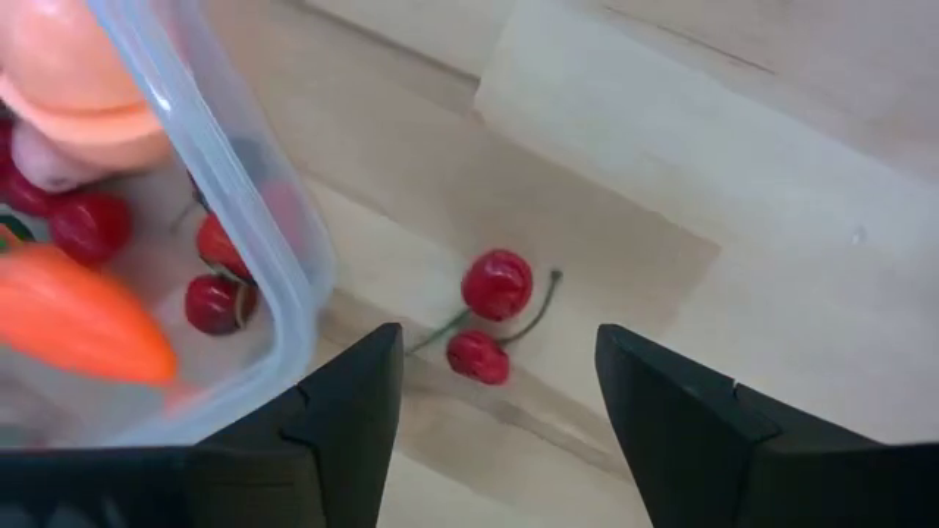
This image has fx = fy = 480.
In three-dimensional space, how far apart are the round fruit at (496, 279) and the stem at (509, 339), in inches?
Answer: 1.3 in
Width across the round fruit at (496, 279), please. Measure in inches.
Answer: 0.9 in
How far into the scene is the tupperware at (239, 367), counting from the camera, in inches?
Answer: 7.9 in
